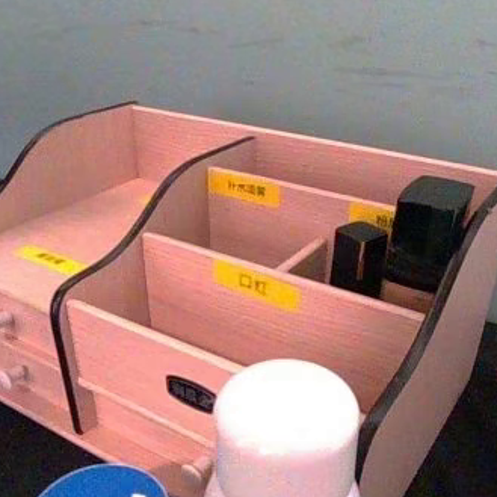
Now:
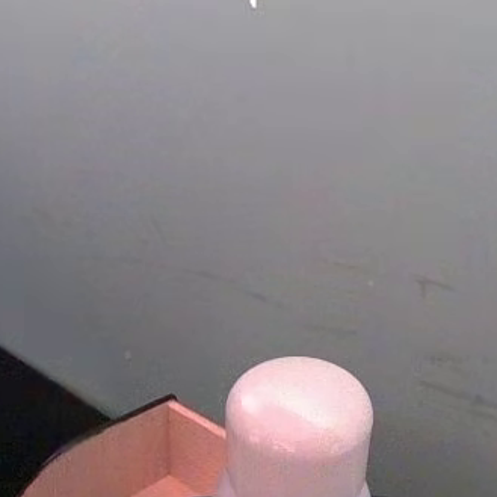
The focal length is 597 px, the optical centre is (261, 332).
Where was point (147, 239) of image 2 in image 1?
[87, 0]
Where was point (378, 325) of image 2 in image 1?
[298, 27]
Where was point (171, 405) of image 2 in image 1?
[134, 107]
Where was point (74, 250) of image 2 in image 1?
[15, 32]
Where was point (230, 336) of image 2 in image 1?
[173, 77]
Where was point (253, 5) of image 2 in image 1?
out of view
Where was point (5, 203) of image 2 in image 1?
out of view
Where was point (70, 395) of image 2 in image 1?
hidden
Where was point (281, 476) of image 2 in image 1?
moved
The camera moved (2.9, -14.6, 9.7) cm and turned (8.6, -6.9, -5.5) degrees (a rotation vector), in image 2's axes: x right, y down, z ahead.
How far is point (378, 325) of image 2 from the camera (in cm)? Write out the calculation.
In image 1: (298, 27)
Lens distortion: small
With the camera's turn undone = (298, 27) rotated by (-8.6, 6.9, 5.5) degrees = (390, 137)
Shift in y = 137 − 325 = -188 px
Pixels from centre = 137 − 332 = -195 px
Depth = (focal length × move down − pixels from centre × move ahead) ÷ shift = (597 × (-14.6) − (-195) × 9.7) ÷ (-188) = (-8716.2 − (-1891.5)) ÷ (-188) = -6824.7 ÷ (-188) = 36.3 cm
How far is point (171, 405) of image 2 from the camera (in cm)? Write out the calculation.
In image 1: (134, 107)
Lens distortion: small
With the camera's turn undone = (134, 107) rotated by (-8.6, 6.9, 5.5) degrees = (228, 200)
Shift in y = 200 − 405 = -205 px
Pixels from centre = 200 − 332 = -132 px
Depth = (focal length × move down − pixels from centre × move ahead) ÷ shift = (597 × (-14.6) − (-132) × 9.7) ÷ (-205) = (-8716.2 − (-1280.4)) ÷ (-205) = -7435.8 ÷ (-205) = 36.3 cm
